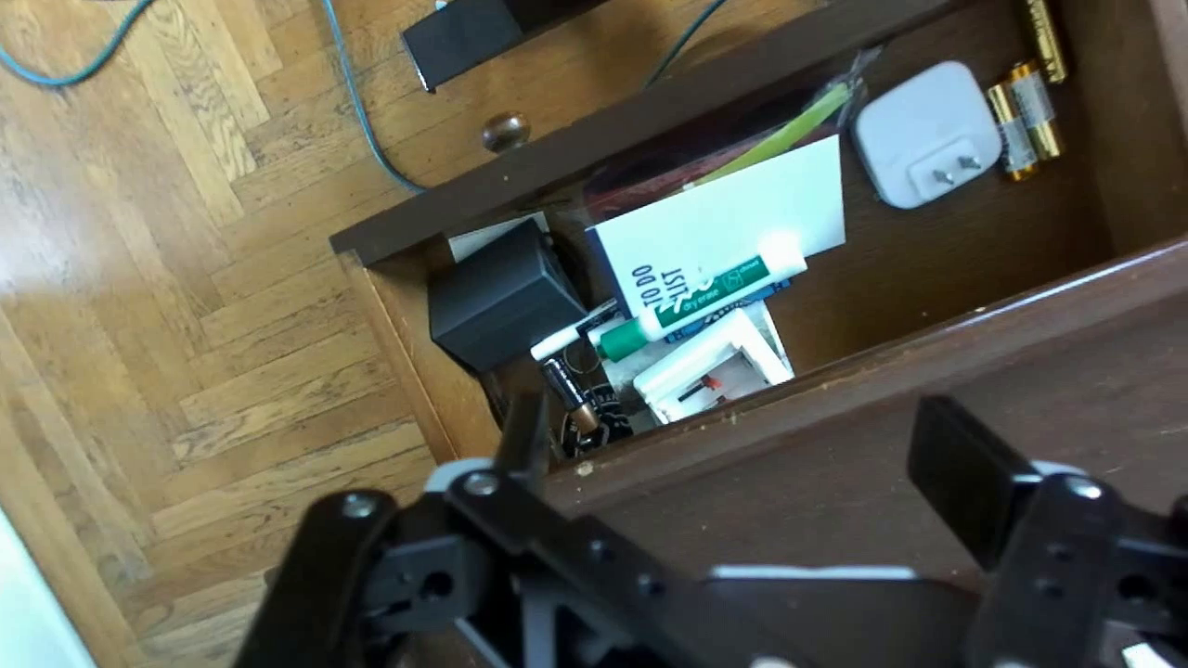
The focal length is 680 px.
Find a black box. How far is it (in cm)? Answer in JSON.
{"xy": [501, 301], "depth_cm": 35.7}
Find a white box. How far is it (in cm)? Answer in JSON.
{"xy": [687, 356], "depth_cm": 35.9}
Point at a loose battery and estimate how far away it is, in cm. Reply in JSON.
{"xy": [571, 394], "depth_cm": 39.3}
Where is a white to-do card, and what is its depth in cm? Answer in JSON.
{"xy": [742, 204], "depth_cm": 33.5}
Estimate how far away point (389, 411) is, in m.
1.08
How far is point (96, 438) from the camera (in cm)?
115.4
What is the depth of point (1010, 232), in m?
0.35
